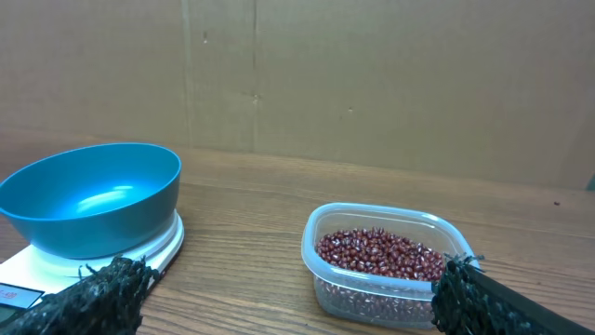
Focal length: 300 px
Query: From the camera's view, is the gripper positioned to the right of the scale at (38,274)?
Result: Yes.
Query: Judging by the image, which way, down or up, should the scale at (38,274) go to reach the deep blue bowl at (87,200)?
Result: Up.
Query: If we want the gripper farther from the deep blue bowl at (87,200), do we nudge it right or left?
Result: Right.
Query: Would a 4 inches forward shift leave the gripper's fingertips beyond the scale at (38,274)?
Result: No.
